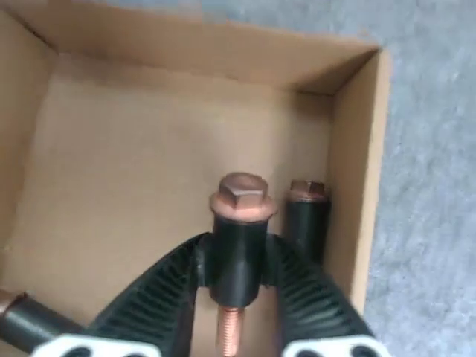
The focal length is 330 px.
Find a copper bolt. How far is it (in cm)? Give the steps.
Position in the image: (303, 190)
Opposite edges: (289, 190), (325, 190)
Size in pixels = 325 - 289 = 36 px
Physical size ~ 1.5 cm
Depth = focal length * physical size / size in pixels = 330 * 1.5 / 36 = 13.8 cm
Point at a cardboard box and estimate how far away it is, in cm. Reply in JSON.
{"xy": [131, 107], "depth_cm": 16.7}
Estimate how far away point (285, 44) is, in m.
0.125
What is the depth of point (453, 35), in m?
0.173
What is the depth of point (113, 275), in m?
0.159
